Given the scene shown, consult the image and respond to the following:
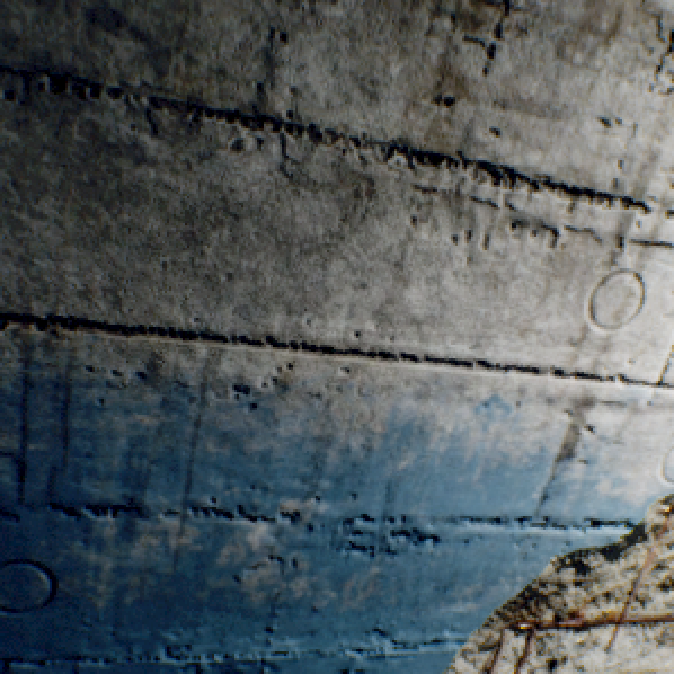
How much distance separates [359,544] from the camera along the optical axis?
4.54ft

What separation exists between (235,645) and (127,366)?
64cm

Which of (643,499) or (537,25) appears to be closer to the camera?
(537,25)

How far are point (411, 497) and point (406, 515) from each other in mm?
42

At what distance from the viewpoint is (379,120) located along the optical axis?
3.52 ft

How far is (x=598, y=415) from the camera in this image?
1400 millimetres

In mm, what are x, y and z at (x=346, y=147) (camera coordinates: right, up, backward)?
(15, 277, -1076)

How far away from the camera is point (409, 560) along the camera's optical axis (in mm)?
1431

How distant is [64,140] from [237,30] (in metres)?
0.27

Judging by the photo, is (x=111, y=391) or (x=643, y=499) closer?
(x=111, y=391)

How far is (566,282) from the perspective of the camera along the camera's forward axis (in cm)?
126

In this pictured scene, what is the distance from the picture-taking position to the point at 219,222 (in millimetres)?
1075

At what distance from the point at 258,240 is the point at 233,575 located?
64 centimetres

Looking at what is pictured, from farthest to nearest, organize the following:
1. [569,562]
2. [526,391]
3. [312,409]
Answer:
[569,562] → [526,391] → [312,409]

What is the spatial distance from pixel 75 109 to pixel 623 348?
1.01 metres

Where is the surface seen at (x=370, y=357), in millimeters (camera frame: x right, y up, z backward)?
(59, -37, -1226)

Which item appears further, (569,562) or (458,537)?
(569,562)

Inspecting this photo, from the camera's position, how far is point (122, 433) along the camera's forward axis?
1.17 m

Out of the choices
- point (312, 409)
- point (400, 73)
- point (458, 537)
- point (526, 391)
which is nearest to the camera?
point (400, 73)

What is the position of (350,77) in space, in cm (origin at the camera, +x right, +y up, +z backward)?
(2, 37, -104)

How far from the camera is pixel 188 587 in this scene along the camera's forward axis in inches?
52.2

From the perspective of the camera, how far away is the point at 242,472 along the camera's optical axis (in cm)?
126

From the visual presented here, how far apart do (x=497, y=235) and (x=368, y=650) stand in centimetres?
91
